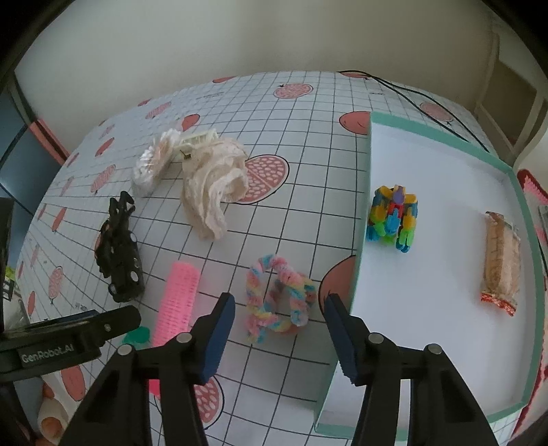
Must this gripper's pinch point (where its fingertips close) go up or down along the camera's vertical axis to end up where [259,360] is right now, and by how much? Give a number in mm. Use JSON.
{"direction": "down", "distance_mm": 50}

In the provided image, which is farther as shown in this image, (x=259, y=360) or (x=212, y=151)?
(x=212, y=151)

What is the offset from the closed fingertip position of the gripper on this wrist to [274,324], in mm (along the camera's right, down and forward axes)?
(-3, 21, 5)

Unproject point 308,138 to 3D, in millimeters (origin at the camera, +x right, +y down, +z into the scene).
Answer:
(36, -116, 223)

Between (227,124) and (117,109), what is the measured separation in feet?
1.651

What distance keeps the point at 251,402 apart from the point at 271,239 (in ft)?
0.429

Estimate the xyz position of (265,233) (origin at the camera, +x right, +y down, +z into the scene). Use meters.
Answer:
(-0.010, -0.004, 0.177)

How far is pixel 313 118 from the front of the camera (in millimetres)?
240

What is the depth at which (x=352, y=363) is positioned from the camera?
0.220ft

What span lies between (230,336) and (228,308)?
58 mm

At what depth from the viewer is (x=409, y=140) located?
194 millimetres

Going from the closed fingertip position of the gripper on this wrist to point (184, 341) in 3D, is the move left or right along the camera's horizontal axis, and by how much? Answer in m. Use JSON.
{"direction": "left", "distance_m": 0.038}

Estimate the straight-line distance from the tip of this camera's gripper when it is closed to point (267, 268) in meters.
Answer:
0.030

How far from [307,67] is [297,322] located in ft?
1.652

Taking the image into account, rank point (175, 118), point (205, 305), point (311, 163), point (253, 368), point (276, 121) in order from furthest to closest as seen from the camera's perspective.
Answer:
point (175, 118)
point (276, 121)
point (311, 163)
point (205, 305)
point (253, 368)

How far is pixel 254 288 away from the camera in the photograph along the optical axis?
0.466 feet

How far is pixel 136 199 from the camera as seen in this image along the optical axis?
231 millimetres

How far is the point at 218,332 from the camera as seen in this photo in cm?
8.4

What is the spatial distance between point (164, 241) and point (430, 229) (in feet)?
0.821

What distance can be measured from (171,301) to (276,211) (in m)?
0.114

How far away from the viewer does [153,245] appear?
0.192 m

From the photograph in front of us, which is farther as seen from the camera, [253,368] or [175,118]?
[175,118]

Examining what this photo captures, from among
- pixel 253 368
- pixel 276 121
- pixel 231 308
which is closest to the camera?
pixel 231 308

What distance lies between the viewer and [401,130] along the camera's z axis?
19.1 centimetres

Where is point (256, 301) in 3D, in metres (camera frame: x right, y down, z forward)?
(-0.014, 0.042, 0.139)

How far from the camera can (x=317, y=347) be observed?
5.19 inches

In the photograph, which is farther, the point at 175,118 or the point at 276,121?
the point at 175,118
